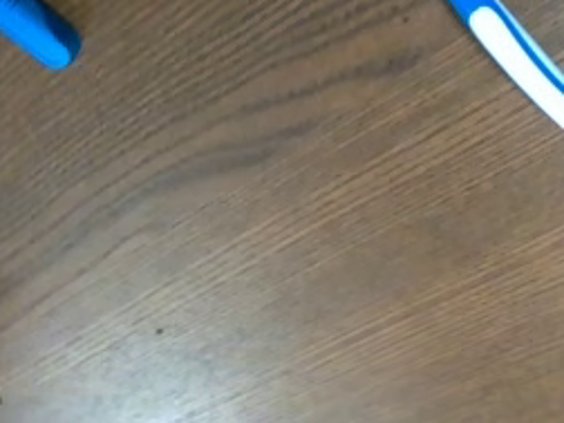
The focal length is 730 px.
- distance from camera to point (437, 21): 0.18 metres
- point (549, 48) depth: 0.18 metres
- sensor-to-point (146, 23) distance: 0.19 metres
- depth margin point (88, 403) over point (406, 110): 0.10 metres
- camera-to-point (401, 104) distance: 0.20 metres
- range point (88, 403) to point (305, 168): 0.14 metres
